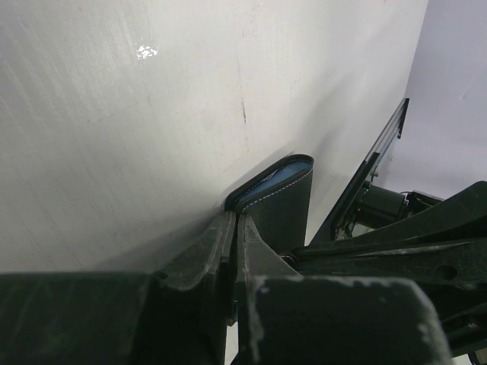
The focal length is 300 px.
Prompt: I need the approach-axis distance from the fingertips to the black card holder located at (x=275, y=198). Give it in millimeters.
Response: Something like 13 mm.

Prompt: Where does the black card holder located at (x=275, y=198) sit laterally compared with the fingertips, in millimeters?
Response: Roughly 19 mm to the right for the black card holder located at (x=275, y=198).

